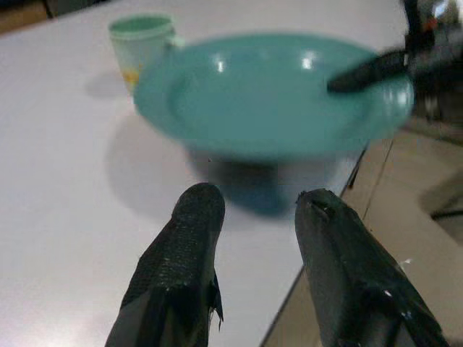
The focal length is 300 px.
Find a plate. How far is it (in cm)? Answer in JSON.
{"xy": [275, 95], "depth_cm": 29.2}
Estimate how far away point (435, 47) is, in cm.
23.1
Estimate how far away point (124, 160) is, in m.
0.287
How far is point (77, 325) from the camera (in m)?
0.182
